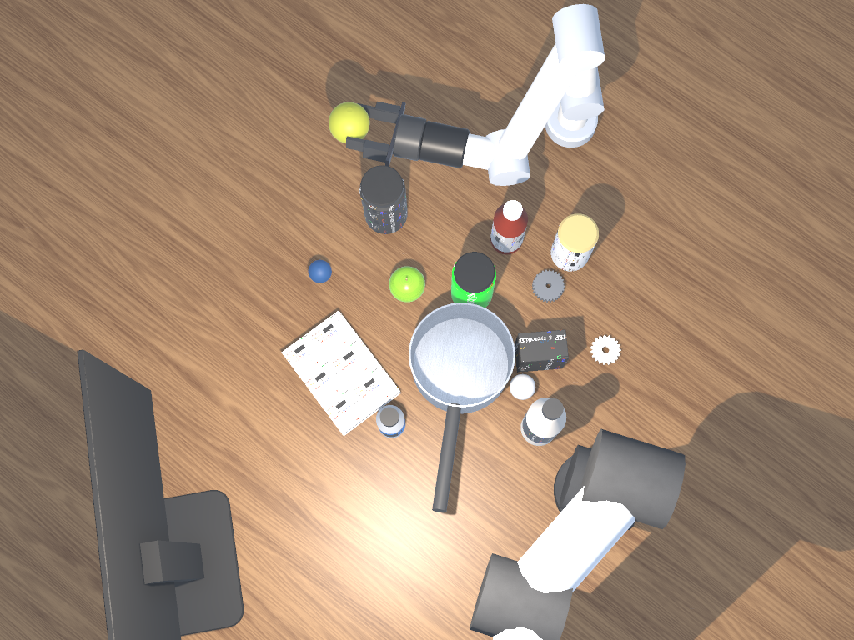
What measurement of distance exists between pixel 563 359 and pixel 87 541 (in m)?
0.83

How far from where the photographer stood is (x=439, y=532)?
69.29 inches

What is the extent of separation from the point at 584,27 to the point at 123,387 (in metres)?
0.84

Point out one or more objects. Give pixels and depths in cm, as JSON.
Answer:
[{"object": "ball", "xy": [319, 271], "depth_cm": 181.8}, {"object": "bottle", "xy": [509, 227], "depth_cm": 173.8}]

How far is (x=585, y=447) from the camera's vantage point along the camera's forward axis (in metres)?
1.67

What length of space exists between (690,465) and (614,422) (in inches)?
5.57

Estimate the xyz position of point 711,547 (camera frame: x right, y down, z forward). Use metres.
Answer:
(0.460, 0.369, 1.751)

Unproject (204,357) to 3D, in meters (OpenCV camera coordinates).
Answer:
(-0.375, 0.063, 1.827)

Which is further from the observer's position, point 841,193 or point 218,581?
point 841,193

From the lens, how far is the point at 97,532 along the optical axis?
133.2 centimetres

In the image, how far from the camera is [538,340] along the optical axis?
1.73 m

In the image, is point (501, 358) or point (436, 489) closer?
point (436, 489)

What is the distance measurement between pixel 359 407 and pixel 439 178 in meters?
0.43

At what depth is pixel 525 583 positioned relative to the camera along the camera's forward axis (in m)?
1.40

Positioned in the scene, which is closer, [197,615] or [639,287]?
[197,615]

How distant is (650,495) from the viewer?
4.507 ft

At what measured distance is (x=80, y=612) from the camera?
5.701ft

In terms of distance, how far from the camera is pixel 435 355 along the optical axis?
71.66 inches
